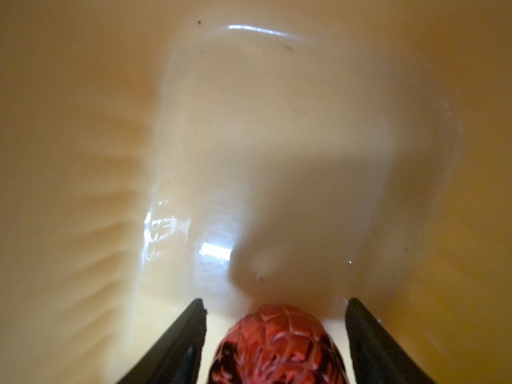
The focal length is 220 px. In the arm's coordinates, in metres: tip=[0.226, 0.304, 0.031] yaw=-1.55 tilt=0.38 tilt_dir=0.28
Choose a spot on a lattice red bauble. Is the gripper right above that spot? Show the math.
Lattice red bauble: at (275, 345)
Spot straight below the gripper: (276, 312)
Offset right in the image ≈ 0.001 m
Offset up in the image ≈ -0.006 m
Image right, in the arm's axes = (cos(yaw), sin(yaw)) = (cos(-1.55), sin(-1.55)) = (0.021, -1.000)
Image up, in the arm's axes = (-sin(yaw), cos(yaw)) = (1.000, 0.021)
Move = offset right * image right + offset up * image up = 0.001 * (0.021, -1.000) + (-0.006) * (1.000, 0.021) = (-0.006, -0.001) m
Target = tip + move = (0.226, 0.304) + (-0.006, -0.001) = (0.220, 0.303) m
Distance to move = sqrt((-0.006)^2 + (-0.001)^2) = 0.006 m
Lined up (within 0.02 m)? 0.006 < 0.02, so yes
